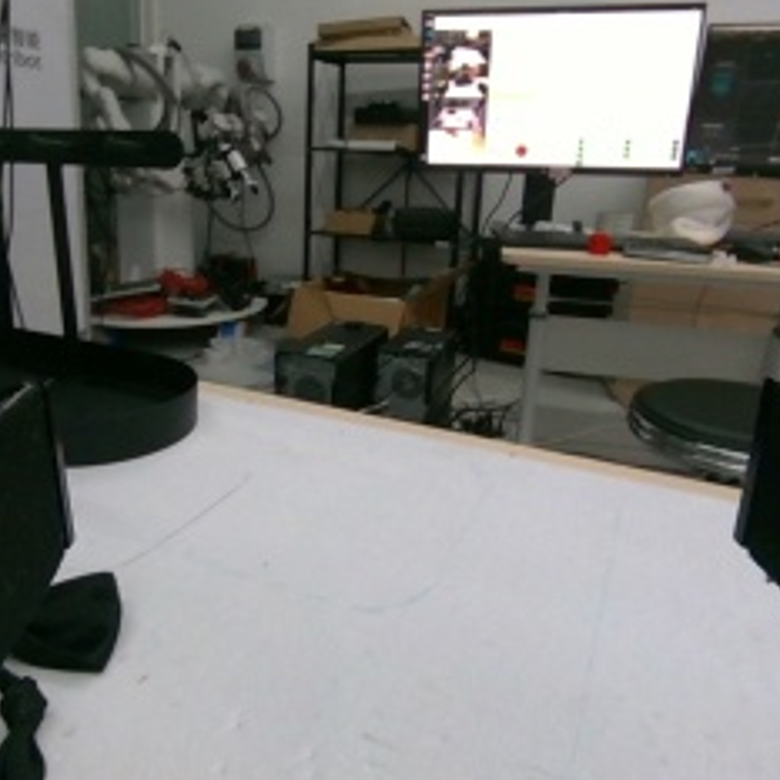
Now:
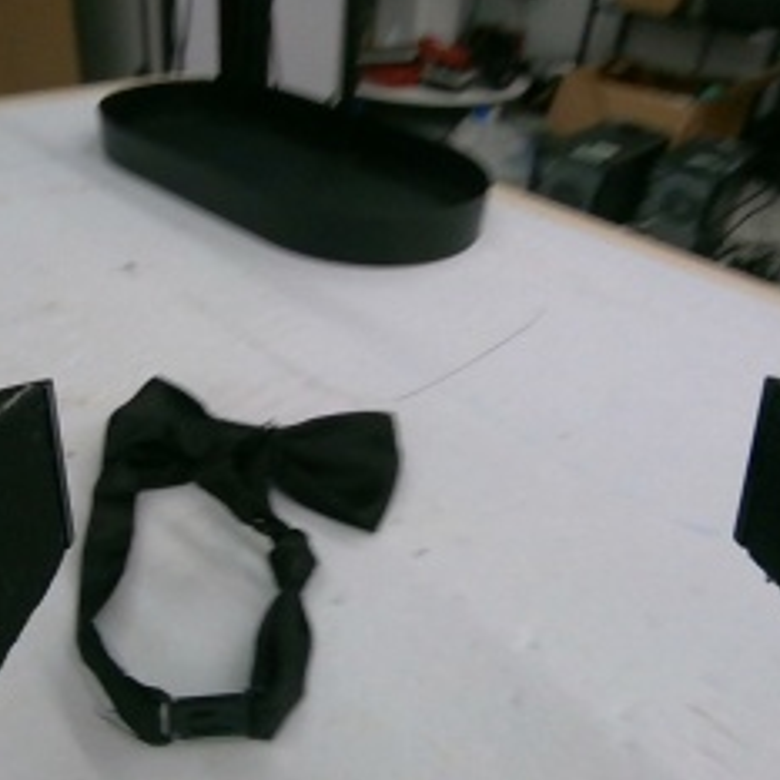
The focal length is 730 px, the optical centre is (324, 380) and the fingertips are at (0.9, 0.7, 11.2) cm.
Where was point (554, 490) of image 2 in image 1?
[257, 606]
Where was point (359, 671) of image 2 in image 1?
out of view
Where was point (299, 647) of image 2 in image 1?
[32, 773]
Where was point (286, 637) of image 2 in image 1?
[15, 765]
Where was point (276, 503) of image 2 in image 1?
[9, 668]
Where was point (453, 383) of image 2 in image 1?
[172, 543]
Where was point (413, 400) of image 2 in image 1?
[137, 562]
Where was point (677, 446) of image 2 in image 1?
[357, 554]
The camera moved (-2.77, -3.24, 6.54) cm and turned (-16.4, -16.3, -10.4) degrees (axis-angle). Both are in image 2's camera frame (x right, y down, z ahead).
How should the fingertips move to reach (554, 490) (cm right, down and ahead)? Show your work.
Same point in image 1: (257, 606)
Lens distortion: small
Without the rotation = (257, 606) rotated by (16.4, 16.3, 10.4) degrees = (445, 395)
Shift in x = 445 − 554 = -109 px
Pixels from centre = 445 − 324 = 121 px
Depth = (focal length × move right − pixels from centre × move ahead) / shift = (730 × (-2.77) − 121 × 6.54) / (-109) = (-2022.1 − 791.34) / (-109) = -2813.44 / (-109) = 25.8 cm
Right of the camera = (x − centre x) × depth / focal length = (554 − 324) × 25.8 / 730 = 8.1 cm
Down from the camera = (y − centre y) × depth / focal length = (490 − 380) × 25.8 / 730 = 3.9 cm
From the fingertips = (right, down, depth) − fingertips = (8.1, 3.9, 25.8) − (0.9, 0.7, 11.2) = (7.2, 3.2, 14.6) cm
Would the fingertips close on that exact spot? no
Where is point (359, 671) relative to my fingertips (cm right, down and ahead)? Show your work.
Same point in image 1: out of view, so can't triangulate
Depth by eye ≈ 19.4 cm
Right of the camera = (x − centre x) × depth / focal length = (359 − 324) × 19.4 / 730 = 0.9 cm
Down from the camera = (y − centre y) × depth / focal length = (671 − 380) × 19.4 / 730 = 7.7 cm
From the fingertips = (right, down, depth) − fingertips = (0.9, 7.7, 19.4) − (0.9, 0.7, 11.2) = (0.0, 7.0, 8.2) cm
Would the fingertips close on that exact spot? no
